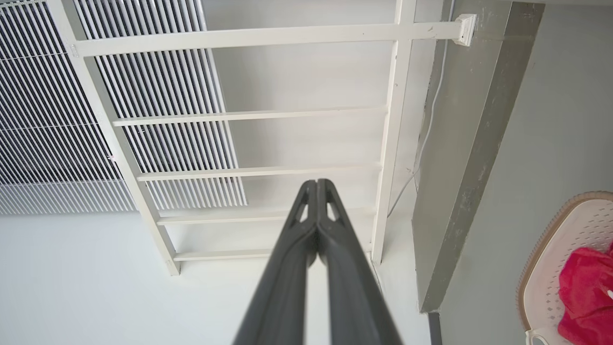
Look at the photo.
What depth does the camera see the basket located at (550, 263) at? In centimetres, please. Answer: 40.4 centimeters
Point (35, 240) closer than 100 centimeters to the lens? Reply YES or NO. Answer: NO
Which object lies further away from the lens, point (172, 41) or point (247, 50)? Answer: Point (247, 50)
Quick one: depth of point (241, 71)? In centimetres, please. Answer: 95.1 centimeters
Let me know how far beyond point (208, 72) point (159, 277) sits along the viewing direction. In centimetres, please. Answer: 35.2 centimeters
Say the depth of point (506, 101). In centimetres, please. Answer: 60.1 centimeters
